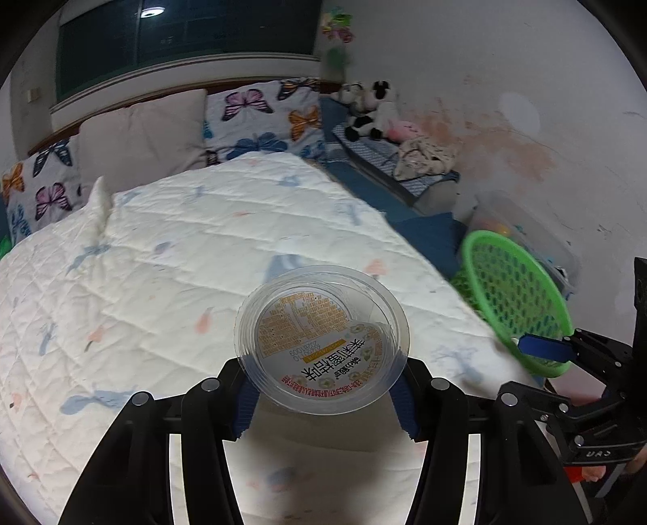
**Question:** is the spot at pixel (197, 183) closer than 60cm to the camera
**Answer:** yes

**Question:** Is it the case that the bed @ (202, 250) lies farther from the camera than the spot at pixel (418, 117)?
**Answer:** no

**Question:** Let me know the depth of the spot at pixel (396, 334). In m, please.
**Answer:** Looks like 0.097m.

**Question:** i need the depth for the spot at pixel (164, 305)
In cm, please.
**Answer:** About 19.9cm.

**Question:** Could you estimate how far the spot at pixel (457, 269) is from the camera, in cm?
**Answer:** That's 75.5cm.

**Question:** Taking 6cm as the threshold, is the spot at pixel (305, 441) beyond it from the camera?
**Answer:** yes

